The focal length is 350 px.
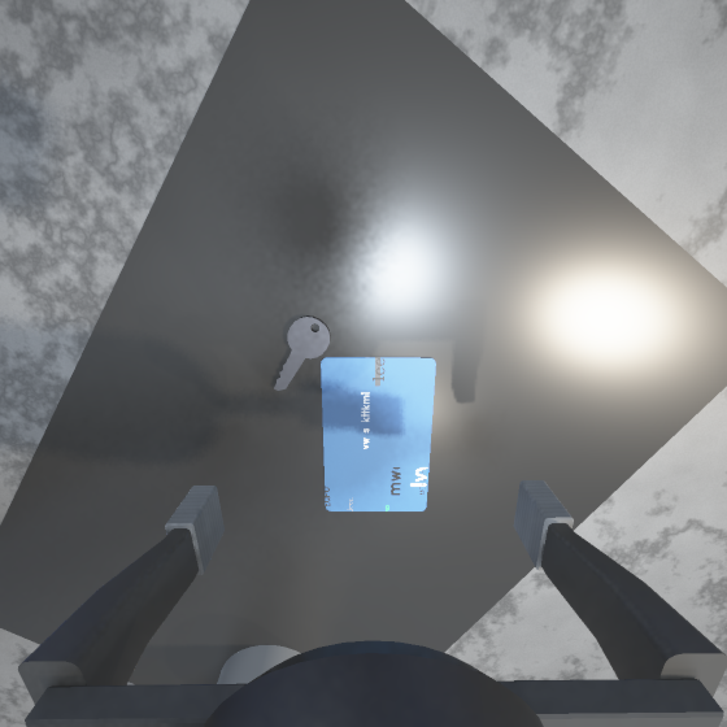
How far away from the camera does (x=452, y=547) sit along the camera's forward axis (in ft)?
0.648

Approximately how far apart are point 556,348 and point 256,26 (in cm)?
17.7

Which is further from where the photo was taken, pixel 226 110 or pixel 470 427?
pixel 470 427

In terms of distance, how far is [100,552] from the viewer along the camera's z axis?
198mm

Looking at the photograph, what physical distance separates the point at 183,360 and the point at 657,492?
0.828 ft

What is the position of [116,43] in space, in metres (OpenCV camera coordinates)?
(-0.092, -0.118, 0.130)

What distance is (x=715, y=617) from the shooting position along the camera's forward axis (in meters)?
0.214

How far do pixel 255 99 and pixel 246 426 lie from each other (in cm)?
14.0

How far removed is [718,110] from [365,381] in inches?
6.94

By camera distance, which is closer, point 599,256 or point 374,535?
point 599,256

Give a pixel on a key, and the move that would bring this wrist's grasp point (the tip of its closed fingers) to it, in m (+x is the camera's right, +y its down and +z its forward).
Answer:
(303, 347), offset (-0.029, -0.057, 0.037)

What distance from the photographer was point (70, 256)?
152 millimetres

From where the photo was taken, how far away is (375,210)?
0.481ft

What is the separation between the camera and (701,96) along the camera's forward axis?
135 millimetres

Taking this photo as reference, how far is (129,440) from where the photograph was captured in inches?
7.00

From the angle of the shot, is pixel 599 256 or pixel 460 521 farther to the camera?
pixel 460 521

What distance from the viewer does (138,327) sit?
6.33 inches

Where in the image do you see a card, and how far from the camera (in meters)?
[377, 432], 0.176 meters

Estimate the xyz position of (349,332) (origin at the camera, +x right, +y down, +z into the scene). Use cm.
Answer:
(-0.6, -1.4, 16.2)
